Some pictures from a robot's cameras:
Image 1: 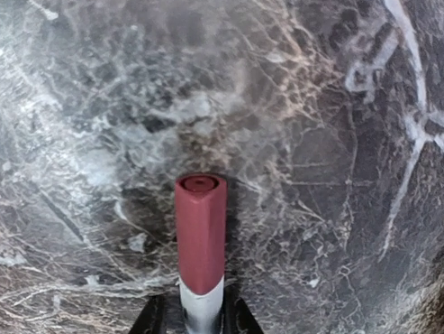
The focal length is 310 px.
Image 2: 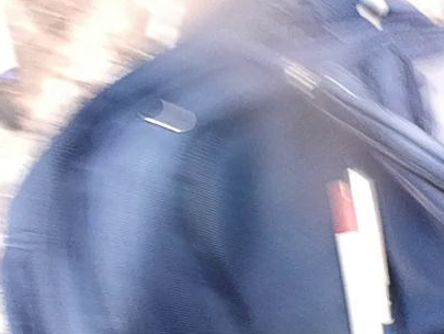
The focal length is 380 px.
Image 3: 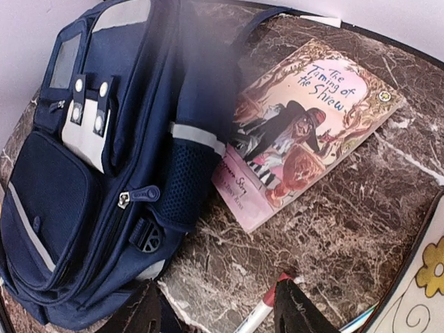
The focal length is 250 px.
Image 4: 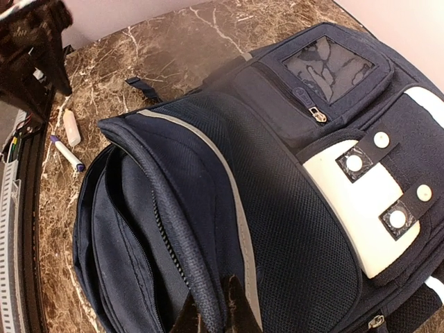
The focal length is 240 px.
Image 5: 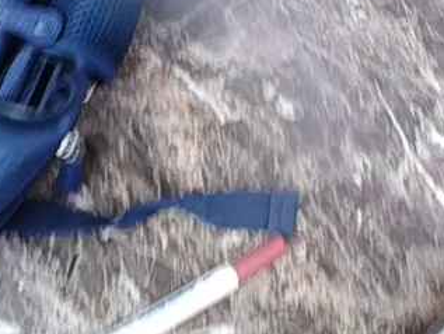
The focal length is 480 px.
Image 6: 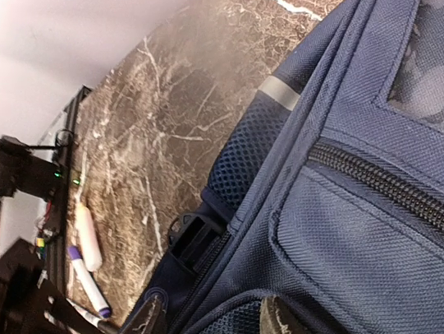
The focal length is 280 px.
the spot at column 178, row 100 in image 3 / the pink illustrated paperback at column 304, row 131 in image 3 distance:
115 millimeters.
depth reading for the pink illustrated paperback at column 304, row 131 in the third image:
220 millimeters.
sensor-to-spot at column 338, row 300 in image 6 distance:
75 millimeters.
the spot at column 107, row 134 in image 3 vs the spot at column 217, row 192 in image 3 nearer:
The spot at column 107, row 134 in image 3.
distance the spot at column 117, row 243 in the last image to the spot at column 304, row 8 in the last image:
302 millimeters.
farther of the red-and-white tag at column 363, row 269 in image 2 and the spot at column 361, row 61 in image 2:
The spot at column 361, row 61 in image 2.
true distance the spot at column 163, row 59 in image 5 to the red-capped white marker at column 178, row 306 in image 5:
137 millimeters.
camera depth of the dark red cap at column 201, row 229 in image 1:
68 millimeters.
